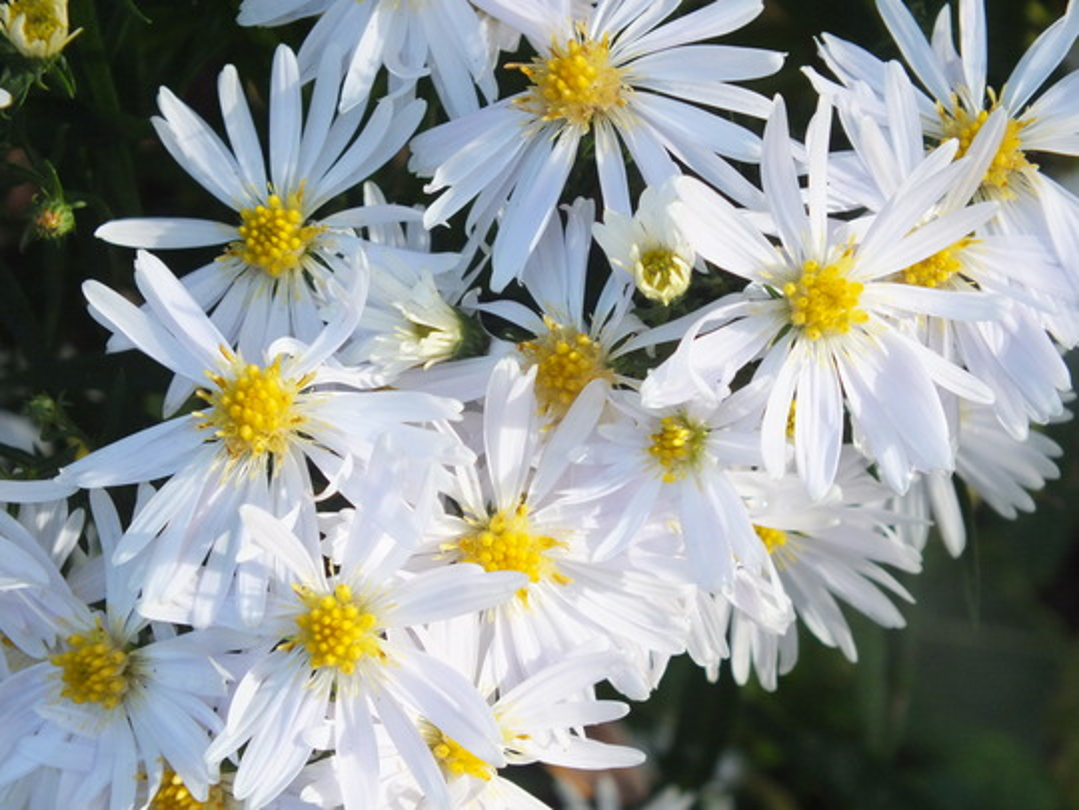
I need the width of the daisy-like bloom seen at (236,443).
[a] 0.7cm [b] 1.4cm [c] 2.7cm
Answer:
[c]
